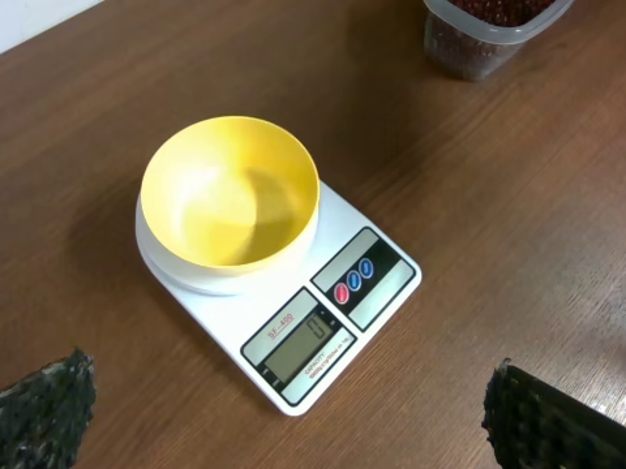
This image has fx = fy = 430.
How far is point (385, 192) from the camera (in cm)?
38.7
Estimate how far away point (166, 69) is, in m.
0.449
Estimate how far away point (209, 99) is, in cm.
43.0
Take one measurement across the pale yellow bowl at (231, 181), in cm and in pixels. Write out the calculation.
True size: about 12.1 cm
Edge pixels: (141, 195), (318, 195)
Size in pixels = 318 - 141 = 177 px
